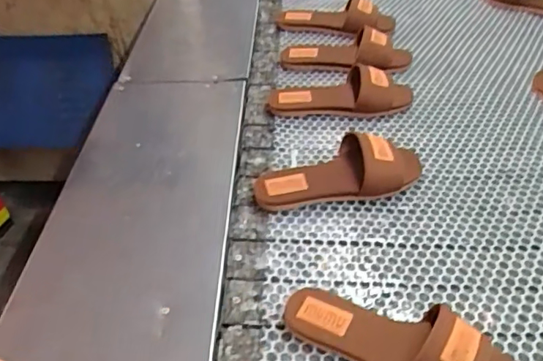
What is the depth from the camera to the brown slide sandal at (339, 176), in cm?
75.6
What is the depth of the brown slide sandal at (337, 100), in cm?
91.7
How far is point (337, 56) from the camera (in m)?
0.997
